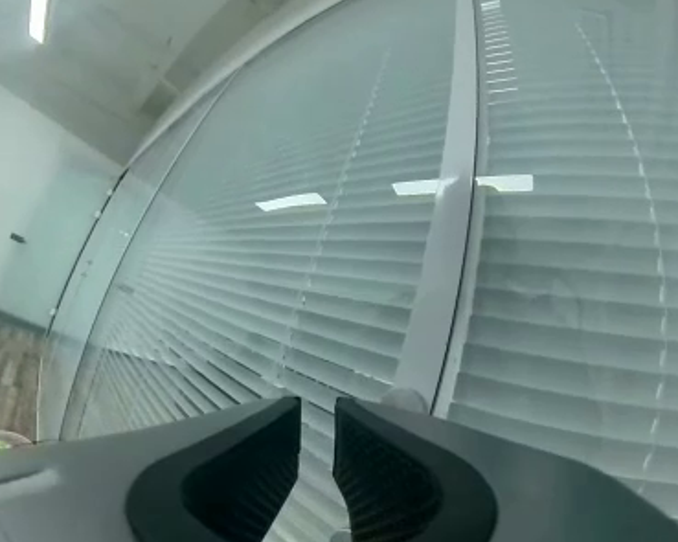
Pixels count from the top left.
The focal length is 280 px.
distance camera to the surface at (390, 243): 11.0 inches
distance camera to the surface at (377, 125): 14.6 inches
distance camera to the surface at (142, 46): 75.3 inches
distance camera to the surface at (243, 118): 28.5 inches
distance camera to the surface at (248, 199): 19.4 inches
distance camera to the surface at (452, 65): 12.9 inches
